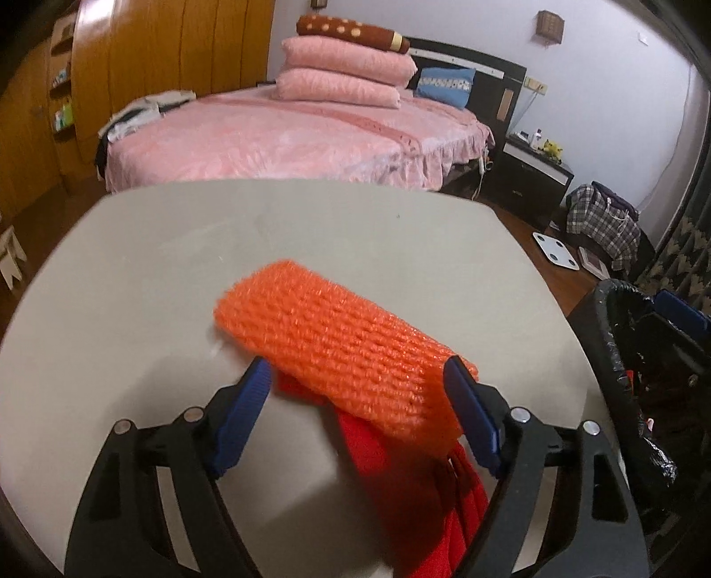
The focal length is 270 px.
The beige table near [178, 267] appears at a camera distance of 0.184 metres.
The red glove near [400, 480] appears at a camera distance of 0.098 metres.
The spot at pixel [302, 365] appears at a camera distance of 0.122 metres.
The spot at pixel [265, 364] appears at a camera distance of 0.110 metres.
